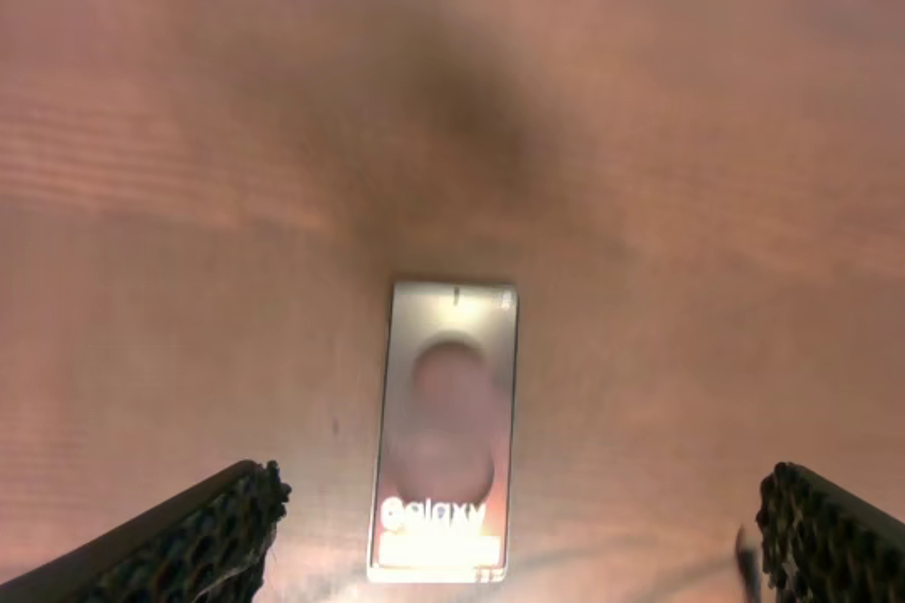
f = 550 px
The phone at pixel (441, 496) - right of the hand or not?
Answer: no
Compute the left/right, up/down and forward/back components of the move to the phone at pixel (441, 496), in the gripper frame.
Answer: 4.5 centimetres left, then 16.3 centimetres down, then 15.8 centimetres forward
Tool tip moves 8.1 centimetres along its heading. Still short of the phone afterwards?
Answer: yes
